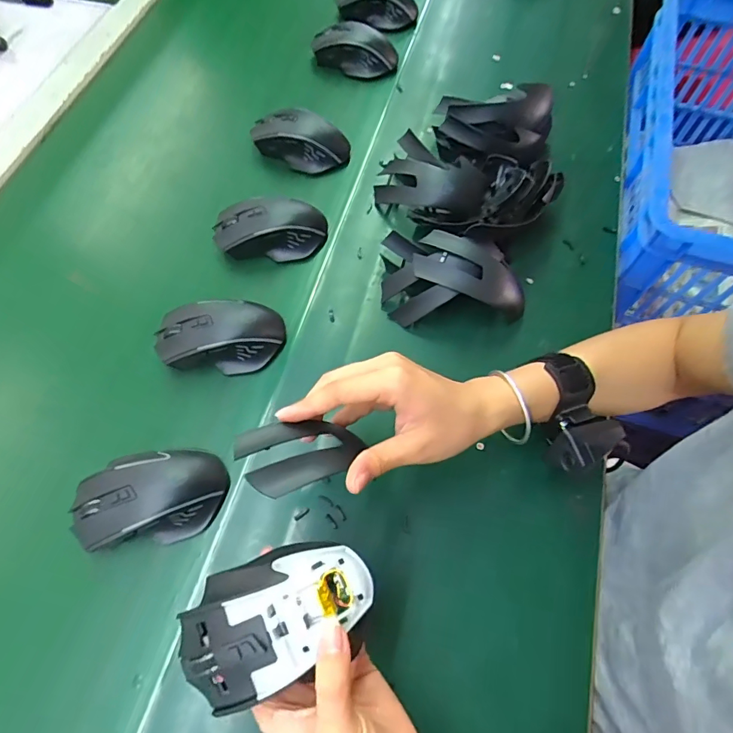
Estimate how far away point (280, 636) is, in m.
0.249
